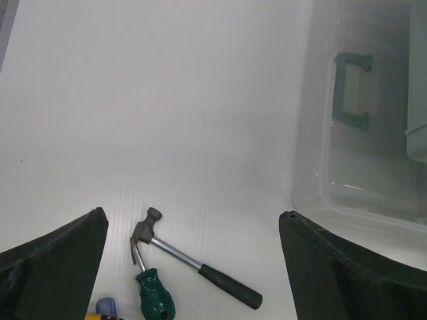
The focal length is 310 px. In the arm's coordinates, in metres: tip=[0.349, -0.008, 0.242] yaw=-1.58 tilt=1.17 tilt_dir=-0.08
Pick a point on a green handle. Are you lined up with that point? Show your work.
Green handle: at (340, 90)
Spot straight below the gripper: (169, 250)
Gap right in the picture ≈ 0.238 m
Gap up in the picture ≈ 0.228 m
Picture right, in the arm's axes = (cos(yaw), sin(yaw)) = (cos(-1.58), sin(-1.58)) = (-0.009, -1.000)
Picture up, in the arm's axes = (-sin(yaw), cos(yaw)) = (1.000, -0.009)
Move = gap right × picture right + gap up × picture up = 0.238 × (-0.009, -1.000) + 0.228 × (1.000, -0.009) = (0.226, -0.240) m
New position = tip + move = (0.349, -0.008) + (0.226, -0.240) = (0.575, -0.248) m
Length of the move = √(0.226² + (-0.240)²) = 0.330 m
Lined up (within 0.02 m)? 0.330 ≥ 0.02, so no
